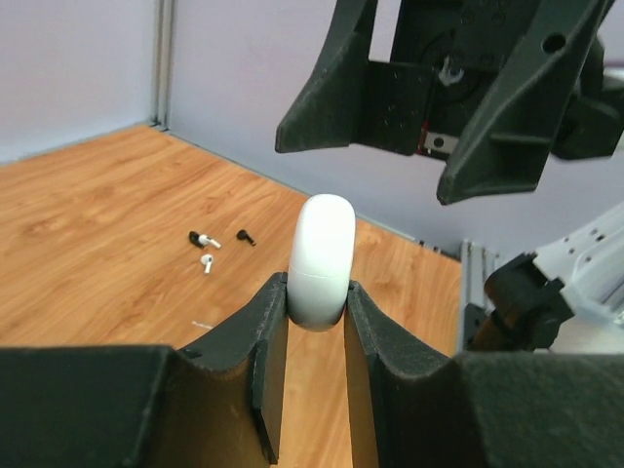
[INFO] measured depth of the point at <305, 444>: 35.5 cm
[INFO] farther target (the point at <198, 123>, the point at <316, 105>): the point at <198, 123>
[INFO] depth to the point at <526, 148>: 17.5 cm
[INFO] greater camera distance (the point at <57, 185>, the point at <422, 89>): the point at <57, 185>
